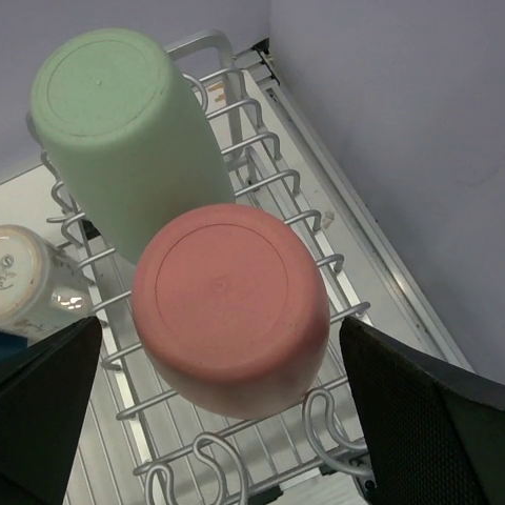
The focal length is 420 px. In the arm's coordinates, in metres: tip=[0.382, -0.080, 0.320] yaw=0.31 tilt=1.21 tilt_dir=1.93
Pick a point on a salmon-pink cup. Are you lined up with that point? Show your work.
Salmon-pink cup: at (227, 305)
Where the gripper would land if lowered straight down: (217, 308)
Gap right in the picture ~ 0.007 m
Gap up in the picture ~ -0.007 m
Picture right, in the arm's axes = (cos(yaw), sin(yaw)) = (cos(0.31), sin(0.31)) = (0.952, 0.305)
Picture up, in the arm's axes = (-sin(yaw), cos(yaw)) = (-0.305, 0.952)
Move = gap right * picture right + gap up * picture up = 0.007 * (0.952, 0.305) + (-0.007) * (-0.305, 0.952) = (0.009, -0.005) m
Target = tip + move = (0.382, -0.080) + (0.009, -0.005) = (0.391, -0.085) m
Distance to move = sqrt(0.009**2 + (-0.005)**2) = 0.010 m
Lined up (within 0.02 m)? 0.010 < 0.02, so yes
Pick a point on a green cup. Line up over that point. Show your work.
Green cup: at (124, 132)
Where the gripper would land if lowered straight down: (217, 308)
Gap right in the picture ~ -0.026 m
Gap up in the picture ~ 0.053 m
Picture right, in the arm's axes = (cos(yaw), sin(yaw)) = (cos(0.31), sin(0.31)) = (0.952, 0.305)
Picture up, in the arm's axes = (-sin(yaw), cos(yaw)) = (-0.305, 0.952)
Move = gap right * picture right + gap up * picture up = -0.026 * (0.952, 0.305) + 0.053 * (-0.305, 0.952) = (-0.041, 0.043) m
Target = tip + move = (0.382, -0.080) + (-0.041, 0.043) = (0.341, -0.037) m
Distance to move = sqrt((-0.041)**2 + 0.043**2) = 0.059 m
Already lined up (within 0.02 m)? 0.059 >= 0.02, so no
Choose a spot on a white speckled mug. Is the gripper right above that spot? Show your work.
White speckled mug: at (7, 279)
Where the gripper would land if lowered straight down: (217, 308)
Gap right in the picture ~ -0.191 m
Gap up in the picture ~ 0.059 m
Picture right, in the arm's axes = (cos(yaw), sin(yaw)) = (cos(0.31), sin(0.31)) = (0.952, 0.305)
Picture up, in the arm's axes = (-sin(yaw), cos(yaw)) = (-0.305, 0.952)
Move = gap right * picture right + gap up * picture up = -0.191 * (0.952, 0.305) + 0.059 * (-0.305, 0.952) = (-0.200, -0.002) m
Target = tip + move = (0.382, -0.080) + (-0.200, -0.002) = (0.182, -0.082) m
Distance to move = sqrt((-0.200)**2 + (-0.002)**2) = 0.200 m
Lined up (within 0.02 m)? 0.200 >= 0.02, so no
